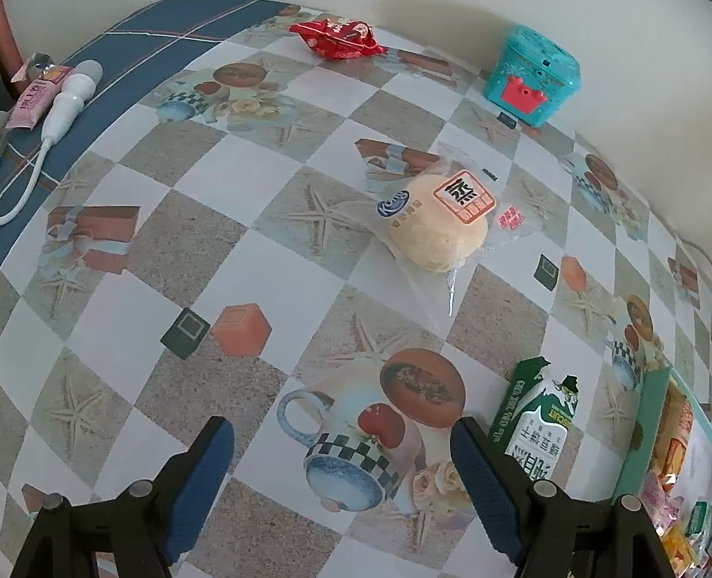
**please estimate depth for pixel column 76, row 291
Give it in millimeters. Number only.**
157

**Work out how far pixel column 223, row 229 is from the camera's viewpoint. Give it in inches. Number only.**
7.4

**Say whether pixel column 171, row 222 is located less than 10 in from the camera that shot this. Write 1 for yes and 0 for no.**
1

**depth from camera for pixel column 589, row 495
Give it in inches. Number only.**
6.5

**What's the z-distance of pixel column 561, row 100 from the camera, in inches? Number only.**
9.5

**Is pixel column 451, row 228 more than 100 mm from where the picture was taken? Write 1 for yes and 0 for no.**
1

